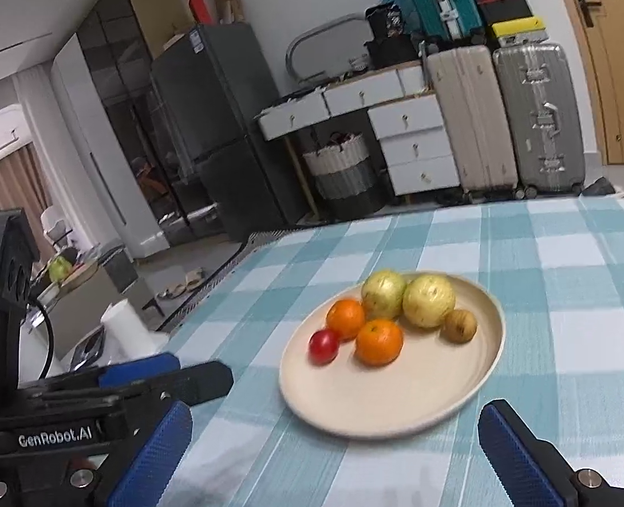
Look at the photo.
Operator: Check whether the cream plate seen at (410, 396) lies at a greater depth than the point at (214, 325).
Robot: No
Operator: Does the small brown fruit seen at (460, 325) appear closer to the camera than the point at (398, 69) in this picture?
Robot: Yes
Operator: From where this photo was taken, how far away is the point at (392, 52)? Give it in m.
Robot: 1.67 metres
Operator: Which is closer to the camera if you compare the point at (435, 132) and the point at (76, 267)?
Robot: The point at (76, 267)
